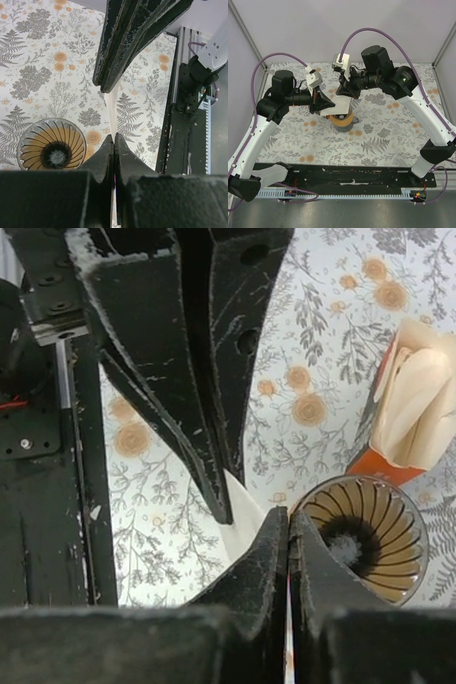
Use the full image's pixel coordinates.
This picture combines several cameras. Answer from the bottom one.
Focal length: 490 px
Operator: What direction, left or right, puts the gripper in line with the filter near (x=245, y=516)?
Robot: left
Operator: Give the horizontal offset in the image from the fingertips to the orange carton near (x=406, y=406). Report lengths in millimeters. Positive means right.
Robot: +107
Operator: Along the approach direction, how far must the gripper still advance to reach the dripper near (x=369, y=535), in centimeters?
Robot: 13.9
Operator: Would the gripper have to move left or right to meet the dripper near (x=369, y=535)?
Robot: right
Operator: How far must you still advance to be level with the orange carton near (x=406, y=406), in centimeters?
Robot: 23.9
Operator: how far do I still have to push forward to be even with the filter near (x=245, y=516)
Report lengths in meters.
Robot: 0.024
